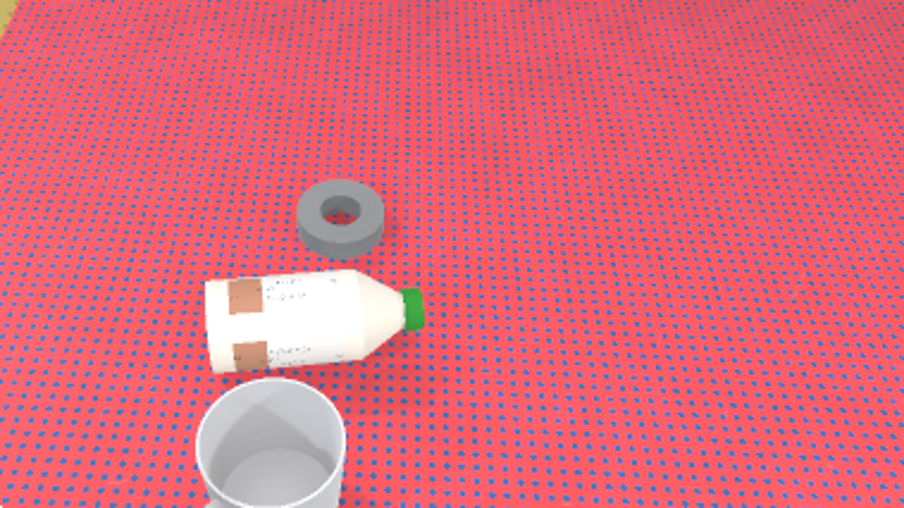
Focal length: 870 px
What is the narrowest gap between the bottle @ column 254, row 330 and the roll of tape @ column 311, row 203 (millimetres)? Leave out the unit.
47

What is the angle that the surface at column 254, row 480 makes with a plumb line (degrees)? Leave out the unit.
90

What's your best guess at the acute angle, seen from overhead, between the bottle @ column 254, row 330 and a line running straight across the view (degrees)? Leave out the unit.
11

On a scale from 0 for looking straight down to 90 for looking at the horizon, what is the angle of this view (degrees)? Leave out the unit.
42

